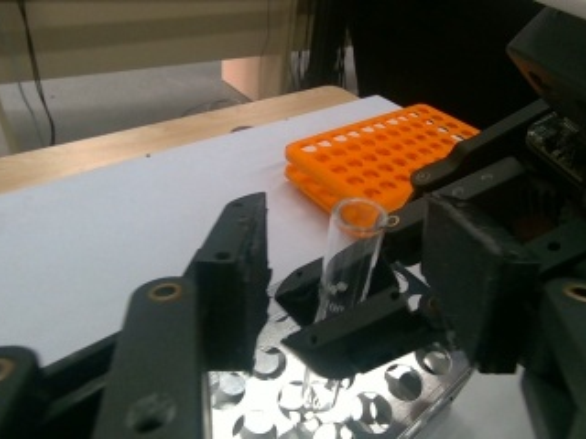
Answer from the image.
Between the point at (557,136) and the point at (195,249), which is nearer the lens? Of the point at (557,136) and the point at (195,249), the one nearer the lens is the point at (557,136).
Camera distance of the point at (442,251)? Along the camera's viewing axis, the point at (442,251) is 9.1 centimetres out.
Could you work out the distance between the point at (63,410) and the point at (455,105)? Going straight from the point at (63,410) to the point at (455,105) covers 131.4 centimetres.
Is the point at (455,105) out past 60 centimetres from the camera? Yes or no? Yes
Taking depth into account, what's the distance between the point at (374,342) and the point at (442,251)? The real-world distance between the point at (374,342) and the point at (442,251) is approximately 3.9 centimetres.
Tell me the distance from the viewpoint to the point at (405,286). The picture puts the point at (405,286) at a depth of 23.7 centimetres.
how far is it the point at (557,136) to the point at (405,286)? The point at (557,136) and the point at (405,286) are 13.4 centimetres apart.
